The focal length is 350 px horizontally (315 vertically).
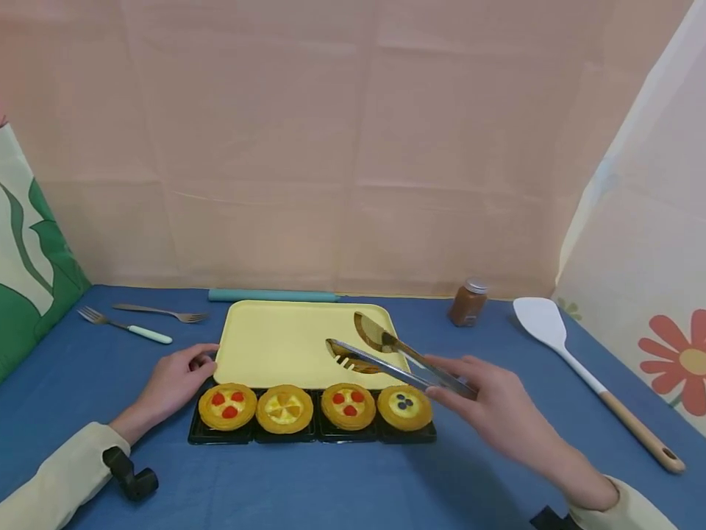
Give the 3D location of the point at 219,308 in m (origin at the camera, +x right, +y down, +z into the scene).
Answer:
(-0.260, 0.094, 0.654)

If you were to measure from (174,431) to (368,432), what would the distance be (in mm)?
254

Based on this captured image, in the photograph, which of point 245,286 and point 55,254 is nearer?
point 55,254

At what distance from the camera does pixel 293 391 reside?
1.547 feet

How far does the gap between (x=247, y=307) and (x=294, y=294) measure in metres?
0.10

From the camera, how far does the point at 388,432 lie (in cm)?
47.5

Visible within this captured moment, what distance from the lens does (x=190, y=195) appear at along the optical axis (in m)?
0.57

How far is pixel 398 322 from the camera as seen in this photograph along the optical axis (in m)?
0.75

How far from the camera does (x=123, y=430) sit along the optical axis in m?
0.37

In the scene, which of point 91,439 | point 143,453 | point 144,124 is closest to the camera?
point 91,439

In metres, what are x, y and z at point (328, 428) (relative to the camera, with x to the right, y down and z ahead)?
(-0.034, 0.240, 0.461)

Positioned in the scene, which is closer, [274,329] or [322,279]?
[274,329]

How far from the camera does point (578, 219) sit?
2.638ft

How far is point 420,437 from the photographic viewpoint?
0.49 meters

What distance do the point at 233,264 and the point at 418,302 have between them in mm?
414

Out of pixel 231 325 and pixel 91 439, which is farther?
pixel 231 325

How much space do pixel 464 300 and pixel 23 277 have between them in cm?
74.4

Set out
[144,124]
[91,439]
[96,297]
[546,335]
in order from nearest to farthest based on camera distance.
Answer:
[91,439] → [144,124] → [96,297] → [546,335]

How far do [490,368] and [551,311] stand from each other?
0.44m

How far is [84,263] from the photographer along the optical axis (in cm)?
61.4

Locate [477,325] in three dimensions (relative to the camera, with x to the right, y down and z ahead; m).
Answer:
(0.247, 0.135, 0.735)

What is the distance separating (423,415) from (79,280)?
0.66 meters

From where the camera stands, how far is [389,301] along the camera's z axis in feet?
2.59
